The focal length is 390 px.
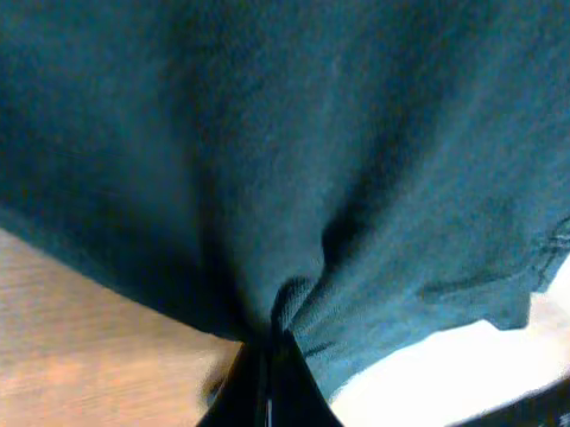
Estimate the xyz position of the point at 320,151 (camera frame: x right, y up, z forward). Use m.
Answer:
(0.008, 0.014, 0.085)

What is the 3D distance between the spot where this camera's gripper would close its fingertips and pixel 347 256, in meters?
0.032

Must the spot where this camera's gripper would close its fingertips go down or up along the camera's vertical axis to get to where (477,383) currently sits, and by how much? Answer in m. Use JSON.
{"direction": "down", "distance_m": 0.062}

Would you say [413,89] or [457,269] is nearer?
[413,89]

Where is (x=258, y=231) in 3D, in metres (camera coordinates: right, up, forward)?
(-0.006, -0.004, 0.087)

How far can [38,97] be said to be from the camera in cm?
5.5

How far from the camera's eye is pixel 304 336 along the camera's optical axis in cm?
11.4

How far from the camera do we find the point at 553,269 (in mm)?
178

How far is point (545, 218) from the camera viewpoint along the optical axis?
152 millimetres

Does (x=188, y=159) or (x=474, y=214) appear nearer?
(x=188, y=159)

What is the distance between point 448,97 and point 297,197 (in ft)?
0.142

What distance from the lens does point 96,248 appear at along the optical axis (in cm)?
6.9

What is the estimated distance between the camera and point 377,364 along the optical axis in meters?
0.152

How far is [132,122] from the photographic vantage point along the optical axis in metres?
0.063

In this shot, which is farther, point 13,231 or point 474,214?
point 474,214

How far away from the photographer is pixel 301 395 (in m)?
0.063

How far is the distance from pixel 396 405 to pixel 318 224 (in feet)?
0.432

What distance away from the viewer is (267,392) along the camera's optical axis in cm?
7.1

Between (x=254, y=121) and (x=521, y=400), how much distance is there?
0.317 metres

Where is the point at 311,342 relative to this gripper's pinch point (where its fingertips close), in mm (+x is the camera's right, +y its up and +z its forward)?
(12, -6, 24)

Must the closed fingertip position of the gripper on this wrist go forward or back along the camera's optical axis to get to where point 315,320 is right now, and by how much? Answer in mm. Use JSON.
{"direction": "forward", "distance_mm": 18}

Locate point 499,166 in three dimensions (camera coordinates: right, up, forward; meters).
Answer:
(0.067, 0.015, 0.123)

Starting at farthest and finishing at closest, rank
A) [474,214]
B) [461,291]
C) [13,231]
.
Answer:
[461,291]
[474,214]
[13,231]

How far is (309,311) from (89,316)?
0.191ft

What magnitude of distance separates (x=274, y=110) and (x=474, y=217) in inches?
3.49

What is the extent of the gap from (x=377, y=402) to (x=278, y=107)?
0.151m

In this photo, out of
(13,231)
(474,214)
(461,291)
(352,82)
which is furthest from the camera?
(461,291)
